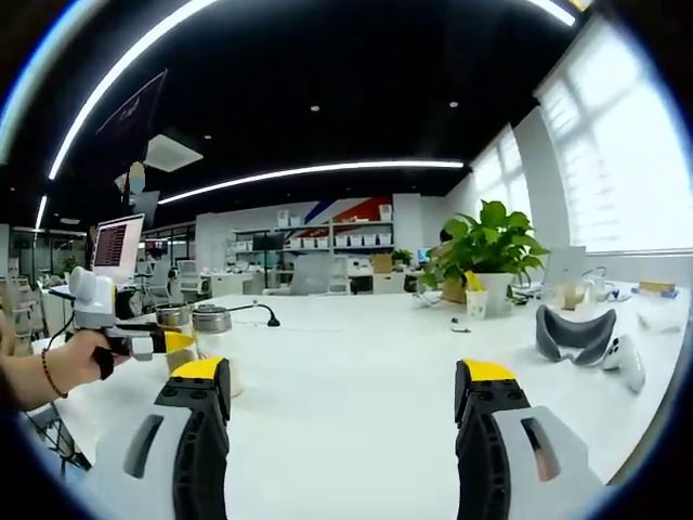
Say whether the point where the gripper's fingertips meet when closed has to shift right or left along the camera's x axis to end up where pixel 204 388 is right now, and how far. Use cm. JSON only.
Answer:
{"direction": "left", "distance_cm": 7.2}

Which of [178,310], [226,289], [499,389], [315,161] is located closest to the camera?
[499,389]

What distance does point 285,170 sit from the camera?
374.5 centimetres

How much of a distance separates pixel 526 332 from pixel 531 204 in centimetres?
255.1

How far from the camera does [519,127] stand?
186.9 centimetres

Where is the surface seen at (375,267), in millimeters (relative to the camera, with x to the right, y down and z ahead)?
(412, 98, 3076)

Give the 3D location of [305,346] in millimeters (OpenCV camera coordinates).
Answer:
(-84, 188, 469)

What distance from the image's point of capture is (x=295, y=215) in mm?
5375

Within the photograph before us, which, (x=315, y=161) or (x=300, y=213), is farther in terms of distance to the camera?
(x=300, y=213)

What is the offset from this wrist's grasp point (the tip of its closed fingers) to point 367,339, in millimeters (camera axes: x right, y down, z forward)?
(42, 130, 379)

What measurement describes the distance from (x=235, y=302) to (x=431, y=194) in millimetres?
5424

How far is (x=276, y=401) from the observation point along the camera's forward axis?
0.252 metres

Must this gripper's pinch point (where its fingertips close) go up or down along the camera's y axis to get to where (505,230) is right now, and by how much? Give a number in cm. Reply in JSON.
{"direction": "up", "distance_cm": 14.5}

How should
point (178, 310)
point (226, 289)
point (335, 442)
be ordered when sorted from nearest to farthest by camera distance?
point (335, 442)
point (178, 310)
point (226, 289)

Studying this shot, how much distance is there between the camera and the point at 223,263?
192.48 inches

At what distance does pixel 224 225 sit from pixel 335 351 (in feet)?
18.001

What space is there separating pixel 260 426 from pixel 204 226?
582.5 cm

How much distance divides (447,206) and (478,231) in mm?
5238

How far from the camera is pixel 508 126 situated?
2.096m

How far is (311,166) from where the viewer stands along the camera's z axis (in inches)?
143.31

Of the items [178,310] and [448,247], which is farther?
[448,247]

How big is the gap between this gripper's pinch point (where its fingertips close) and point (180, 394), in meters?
0.102

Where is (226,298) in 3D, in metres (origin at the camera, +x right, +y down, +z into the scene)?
(-0.643, 0.211, 1.122)

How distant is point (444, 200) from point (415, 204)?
791 mm

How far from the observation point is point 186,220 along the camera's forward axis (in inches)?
203.79

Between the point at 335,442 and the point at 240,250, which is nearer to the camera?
the point at 335,442

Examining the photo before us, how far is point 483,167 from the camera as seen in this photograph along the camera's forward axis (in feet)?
10.271
